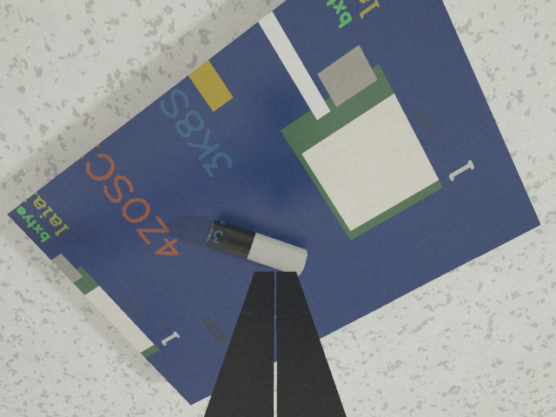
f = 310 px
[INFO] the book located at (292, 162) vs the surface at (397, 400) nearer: the book located at (292, 162)
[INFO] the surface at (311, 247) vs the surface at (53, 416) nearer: the surface at (311, 247)
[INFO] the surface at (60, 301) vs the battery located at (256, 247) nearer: the battery located at (256, 247)
